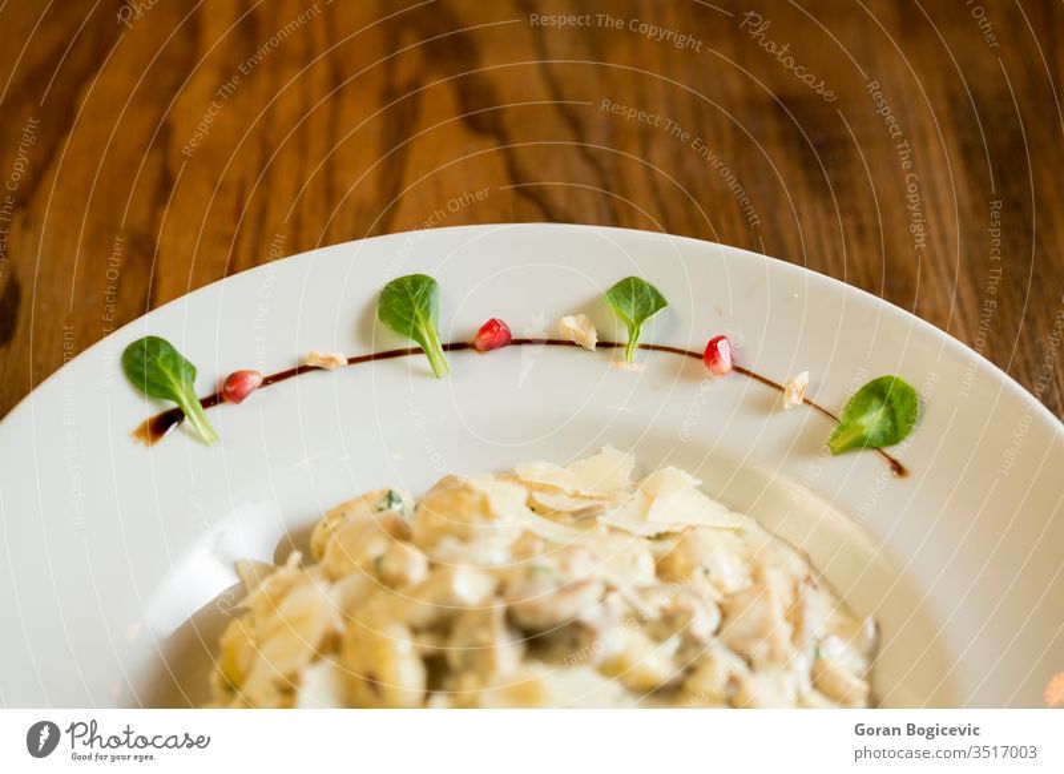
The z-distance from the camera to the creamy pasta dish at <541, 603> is 39.8 cm.
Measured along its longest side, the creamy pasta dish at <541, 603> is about 14.9 cm.
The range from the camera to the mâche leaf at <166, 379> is 44.3 cm.
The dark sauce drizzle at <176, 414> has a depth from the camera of 44.6 cm.
